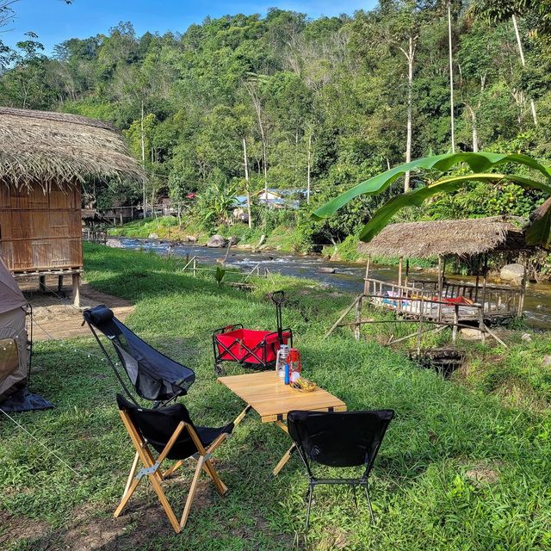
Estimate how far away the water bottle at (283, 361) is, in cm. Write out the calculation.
Edges: (286, 344), (280, 378)
Real size ≈ 30.2 cm
Size in the image = √((286 - 280)² + (378 - 344)²) = 35 px
Focal length ≈ 520 px
Distance from the camera = focal length × real size / size in the image = 520 × 30.2 / 35 = 448.7 cm
